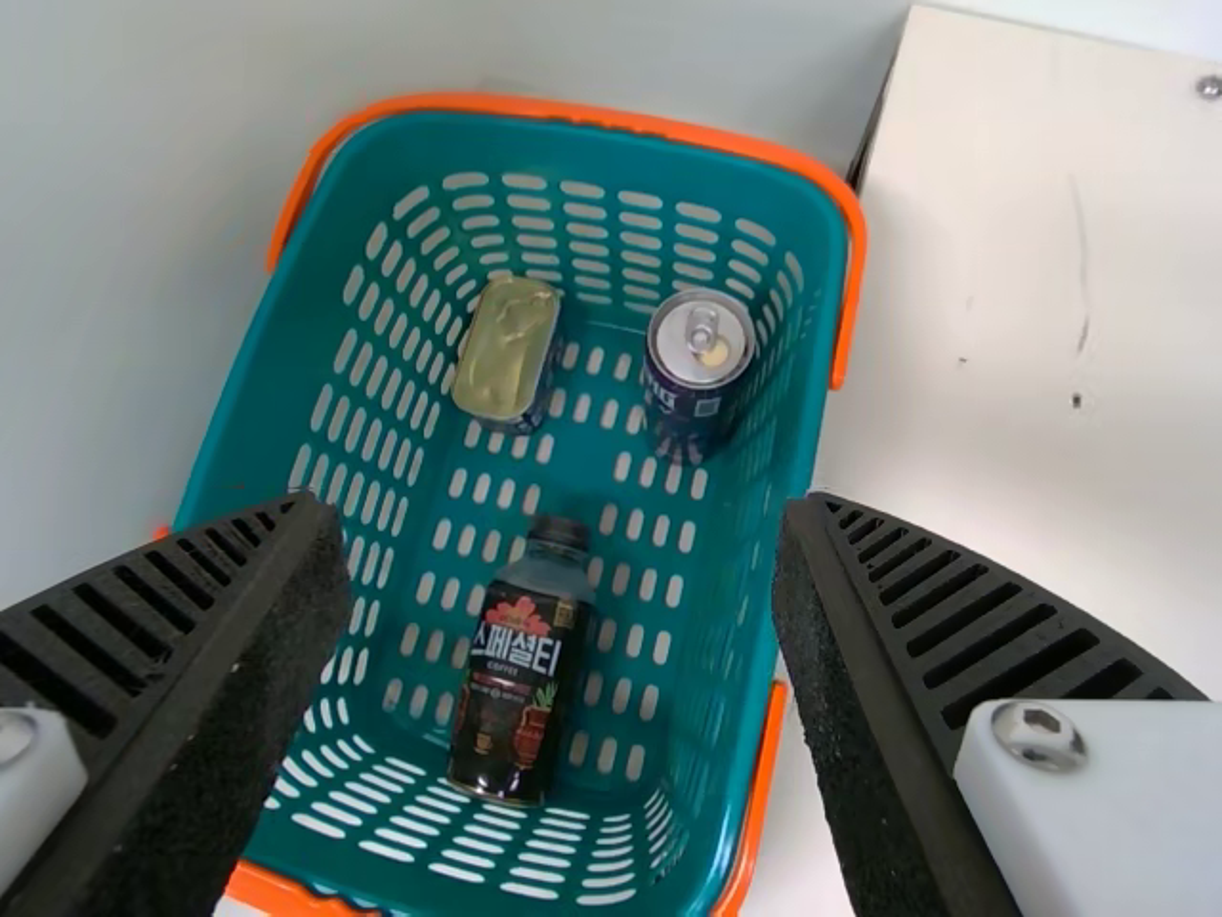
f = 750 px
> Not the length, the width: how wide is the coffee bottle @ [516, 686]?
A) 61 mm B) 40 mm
A)
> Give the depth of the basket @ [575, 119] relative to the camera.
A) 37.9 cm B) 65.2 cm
A)
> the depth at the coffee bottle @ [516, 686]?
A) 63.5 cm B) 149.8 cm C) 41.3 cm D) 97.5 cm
C)
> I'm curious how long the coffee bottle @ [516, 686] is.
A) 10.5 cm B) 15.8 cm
B)
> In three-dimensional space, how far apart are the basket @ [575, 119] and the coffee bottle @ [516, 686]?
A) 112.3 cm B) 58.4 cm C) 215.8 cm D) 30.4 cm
D)
